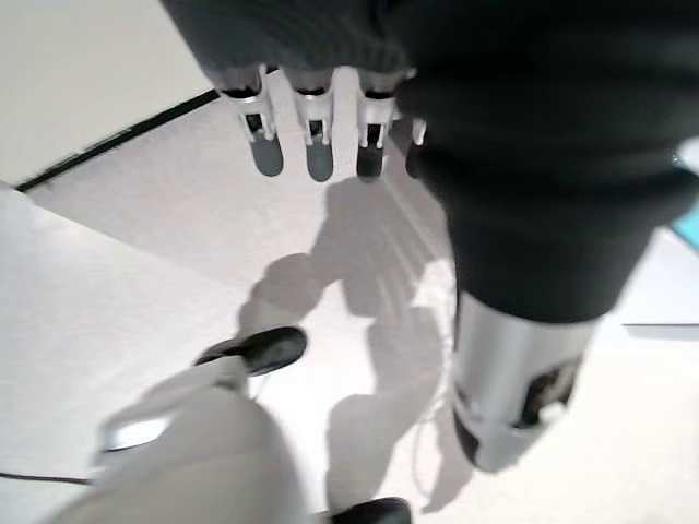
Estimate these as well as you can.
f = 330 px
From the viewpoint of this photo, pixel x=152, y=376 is 0.56 m away.
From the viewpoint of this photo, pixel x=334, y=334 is 0.61 m away.
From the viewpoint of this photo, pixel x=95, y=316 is 0.57 m away.
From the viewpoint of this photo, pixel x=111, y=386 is 0.56 m away.
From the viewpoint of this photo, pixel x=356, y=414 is 0.59 m away.
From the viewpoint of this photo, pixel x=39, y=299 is 0.57 m away.
